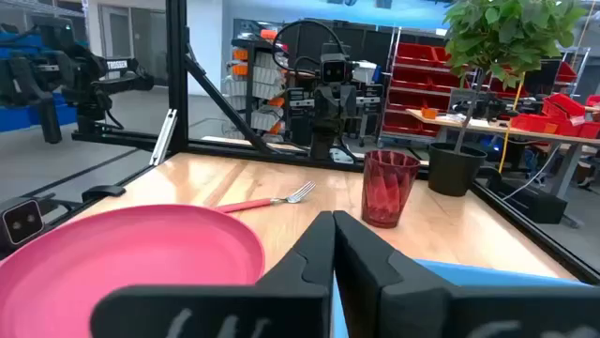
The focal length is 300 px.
I need the length of the cup at pixel (390, 167).
Answer: approximately 12.9 cm
How far is the fork at pixel (294, 198) away from the cup at pixel (390, 167)?
Answer: approximately 18.6 cm
Would you mind estimating how wide the cup at pixel (390, 167) is?
Answer: approximately 7.3 cm
What is the distance between the camera and the fork?
Answer: approximately 55.6 cm
Tell me the distance from the camera to the cup at pixel (390, 167).
Answer: approximately 45.3 cm
